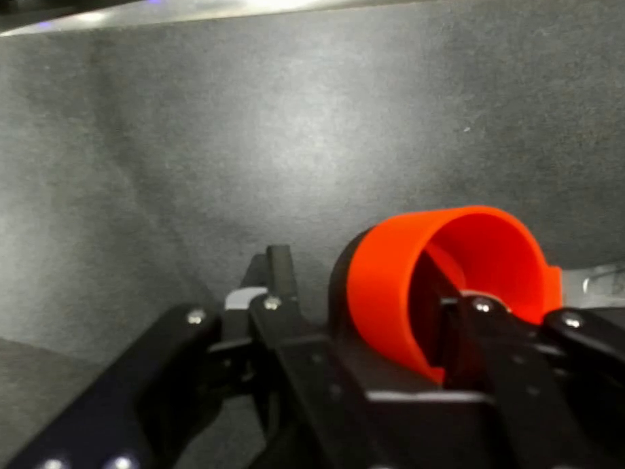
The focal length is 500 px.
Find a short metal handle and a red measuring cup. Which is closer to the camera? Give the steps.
Short metal handle: pixel (617, 283), depth: about 18.7 cm
Red measuring cup: pixel (380, 279), depth: about 14.9 cm
Comparison: 14.9 < 18.7
Closer: red measuring cup
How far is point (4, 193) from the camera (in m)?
0.168
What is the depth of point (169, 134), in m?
0.174
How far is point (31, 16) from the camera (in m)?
1.001
